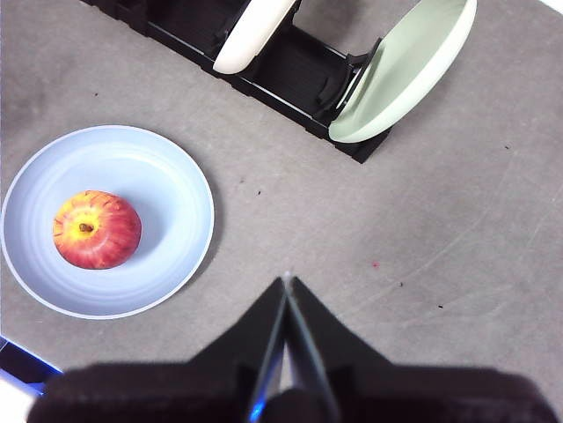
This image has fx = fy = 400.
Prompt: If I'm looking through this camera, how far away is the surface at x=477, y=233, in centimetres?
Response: 50 cm

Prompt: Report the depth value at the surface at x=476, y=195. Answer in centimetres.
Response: 52 cm

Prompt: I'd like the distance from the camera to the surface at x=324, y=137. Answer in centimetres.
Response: 49 cm

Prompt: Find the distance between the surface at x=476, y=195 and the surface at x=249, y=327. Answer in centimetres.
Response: 50 cm

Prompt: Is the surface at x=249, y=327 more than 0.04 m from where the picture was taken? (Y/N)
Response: Y

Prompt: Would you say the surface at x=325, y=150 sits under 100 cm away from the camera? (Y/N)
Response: Y

